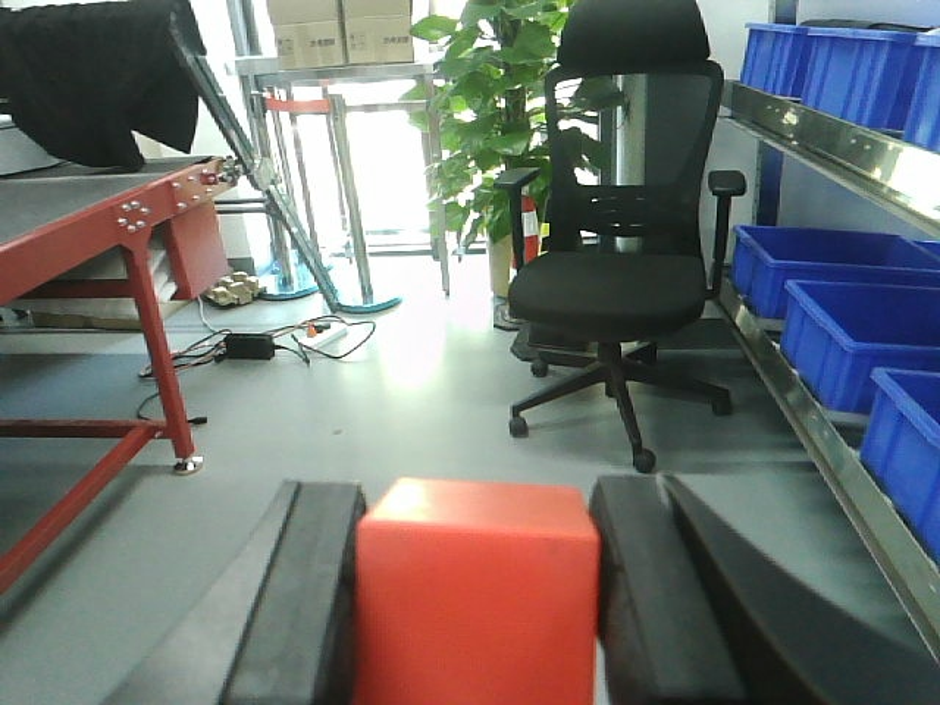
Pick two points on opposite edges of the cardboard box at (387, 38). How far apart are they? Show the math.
Physical size ≈ 24.3 cm
Endpoints: (345, 40), (411, 38)
Size in the image = √((411 - 345)² + (40 - 38)²) = 66 px
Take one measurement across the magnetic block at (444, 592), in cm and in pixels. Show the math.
Physical size ≈ 2.9 cm
Endpoints: (357, 591), (597, 594)
Size in the image = √((597 - 357)² + (594 - 591)²) = 240 px
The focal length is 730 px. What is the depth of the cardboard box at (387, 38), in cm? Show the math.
Depth = focal length · physical size / size in the image = 730 · 24.3 / 66 = 268.8 cm
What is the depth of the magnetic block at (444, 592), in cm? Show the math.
Depth = focal length · physical size / size in the image = 730 · 2.9 / 240 = 8.8 cm
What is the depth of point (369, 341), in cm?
271.8
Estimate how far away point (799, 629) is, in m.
0.071
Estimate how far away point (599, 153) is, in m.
2.185
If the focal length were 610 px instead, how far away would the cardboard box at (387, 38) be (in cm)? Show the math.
Depth = focal length · physical size / size in the image = 610 · 24.3 / 66 = 224.6 cm
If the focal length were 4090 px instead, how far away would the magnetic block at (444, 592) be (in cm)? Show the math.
Depth = focal length · physical size / size in the image = 4090 · 2.9 / 240 = 49.4 cm
